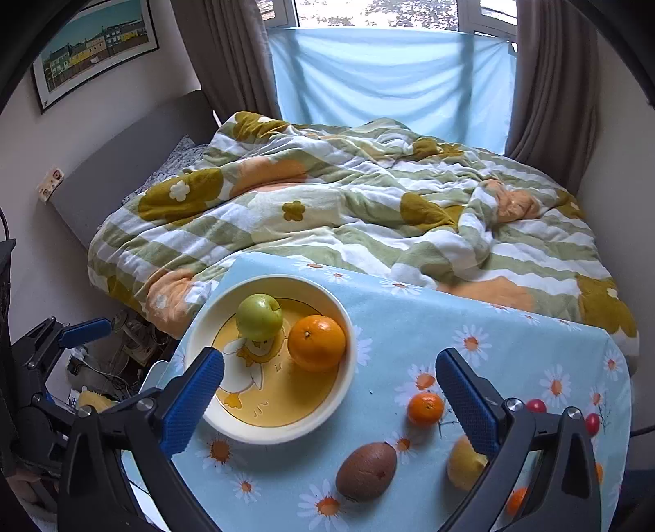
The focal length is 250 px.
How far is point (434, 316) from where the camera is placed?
28.9cm

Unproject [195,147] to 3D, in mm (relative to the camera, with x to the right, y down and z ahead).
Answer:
(-710, -705, 1072)

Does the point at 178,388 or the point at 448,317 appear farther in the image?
the point at 448,317

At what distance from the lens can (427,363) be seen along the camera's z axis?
10.08 inches

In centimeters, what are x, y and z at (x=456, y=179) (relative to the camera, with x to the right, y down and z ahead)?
(44.9, -35.2, 75.0)

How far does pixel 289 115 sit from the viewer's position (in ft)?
4.32

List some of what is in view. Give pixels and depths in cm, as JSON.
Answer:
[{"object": "kiwi", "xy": [367, 471], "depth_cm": 17.0}]

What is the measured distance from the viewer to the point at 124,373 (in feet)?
3.19

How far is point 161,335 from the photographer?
920mm

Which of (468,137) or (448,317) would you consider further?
(468,137)

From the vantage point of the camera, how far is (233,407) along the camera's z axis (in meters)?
0.24

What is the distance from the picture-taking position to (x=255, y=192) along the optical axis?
734 millimetres

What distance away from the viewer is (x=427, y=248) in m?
0.48

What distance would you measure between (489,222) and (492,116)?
88.2cm

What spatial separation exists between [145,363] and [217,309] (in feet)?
3.54

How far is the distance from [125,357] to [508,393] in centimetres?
156.2

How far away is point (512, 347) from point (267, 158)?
2.704 ft

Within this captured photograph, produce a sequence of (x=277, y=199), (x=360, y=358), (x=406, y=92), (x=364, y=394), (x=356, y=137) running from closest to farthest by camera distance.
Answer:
(x=364, y=394) → (x=360, y=358) → (x=277, y=199) → (x=356, y=137) → (x=406, y=92)
